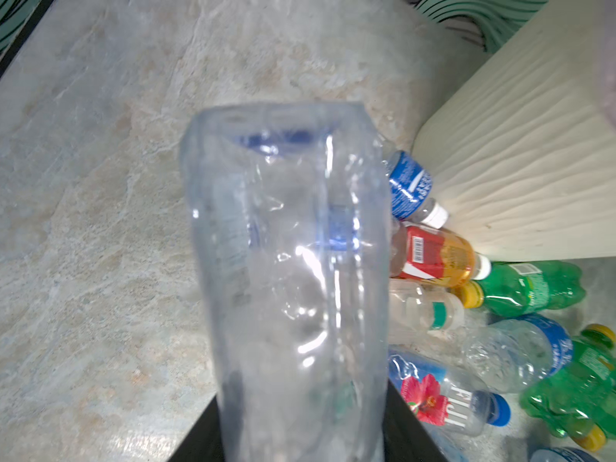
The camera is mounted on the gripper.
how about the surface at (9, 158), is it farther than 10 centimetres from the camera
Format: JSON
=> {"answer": true}
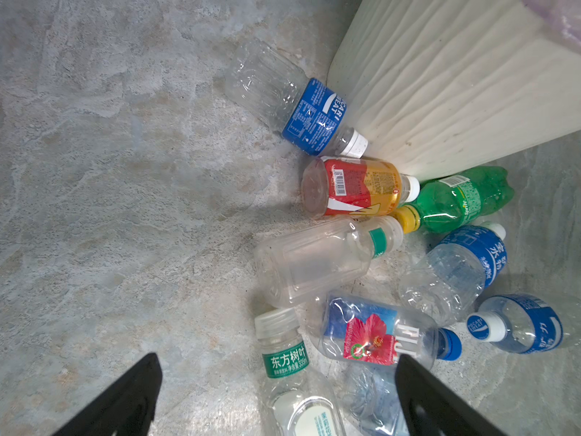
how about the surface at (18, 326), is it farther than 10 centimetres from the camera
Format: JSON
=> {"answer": true}
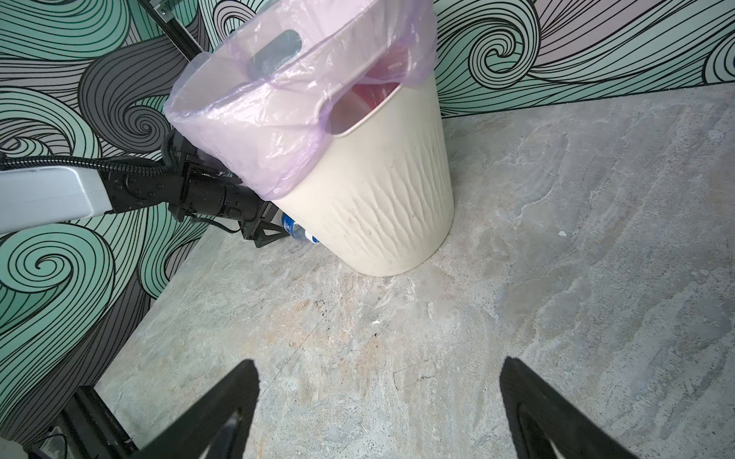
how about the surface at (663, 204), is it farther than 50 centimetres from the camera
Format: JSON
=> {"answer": false}
